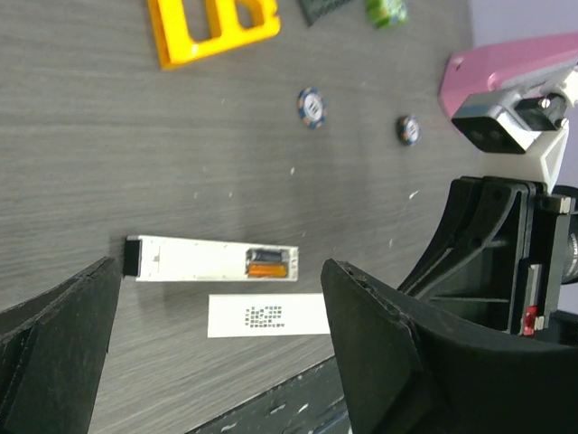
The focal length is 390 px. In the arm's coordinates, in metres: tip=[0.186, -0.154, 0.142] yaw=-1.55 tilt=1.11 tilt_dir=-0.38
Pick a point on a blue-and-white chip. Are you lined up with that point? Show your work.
Blue-and-white chip: pixel (312, 108)
Going straight down, the gripper lands at: (100, 261)
Gap right in the picture ≈ 0.210 m
Gap up in the picture ≈ 0.154 m
Picture right, in the arm's axes = (cos(yaw), sin(yaw)) = (cos(-1.55), sin(-1.55)) = (0.021, -1.000)
Picture up, in the arm's axes = (-sin(yaw), cos(yaw)) = (1.000, 0.021)
Move = gap right * picture right + gap up * picture up = 0.210 * (0.021, -1.000) + 0.154 * (1.000, 0.021) = (0.158, -0.207) m
New position = tip + move = (0.186, -0.154) + (0.158, -0.207) = (0.344, -0.361) m
Length of the move = sqrt(0.158^2 + (-0.207)^2) = 0.260 m
Lined up (within 0.02 m)? 0.260 >= 0.02, so no
